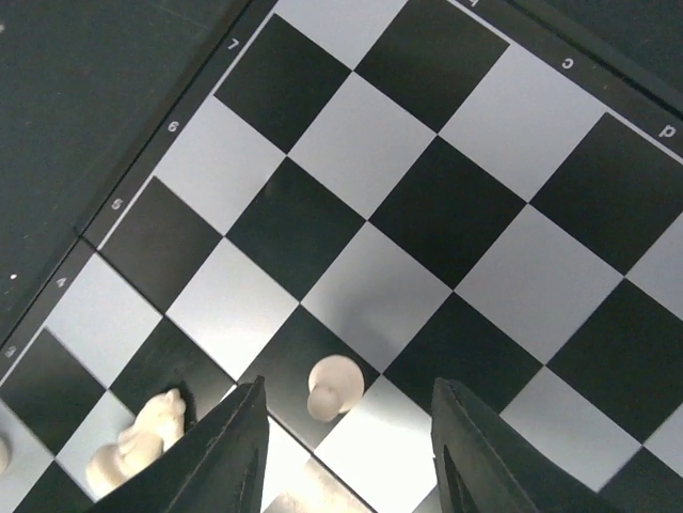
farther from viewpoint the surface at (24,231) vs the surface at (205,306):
the surface at (24,231)
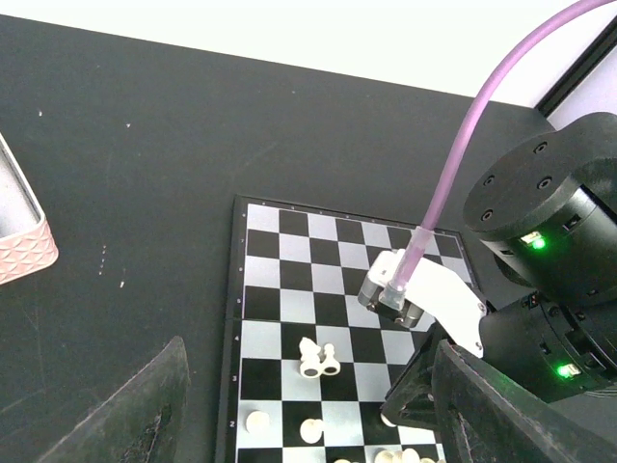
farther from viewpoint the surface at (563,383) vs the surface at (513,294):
the surface at (513,294)
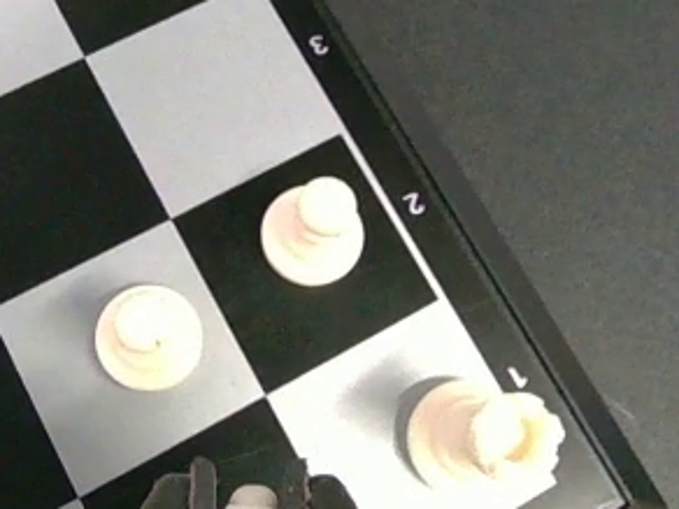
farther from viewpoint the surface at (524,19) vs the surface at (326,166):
the surface at (524,19)
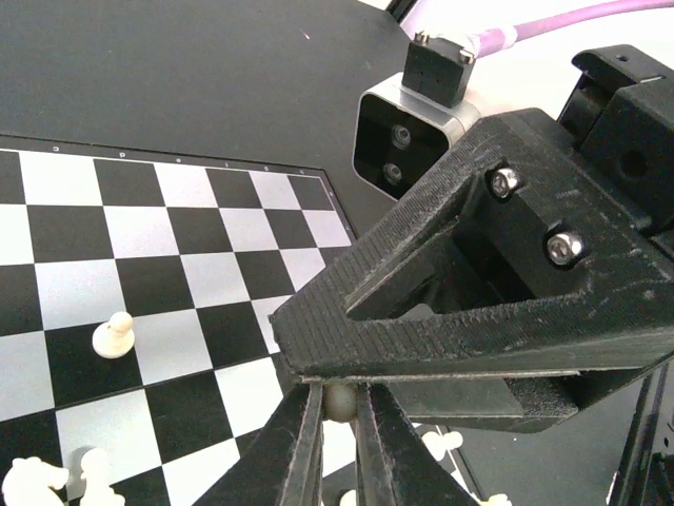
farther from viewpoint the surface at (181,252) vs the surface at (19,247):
the surface at (181,252)
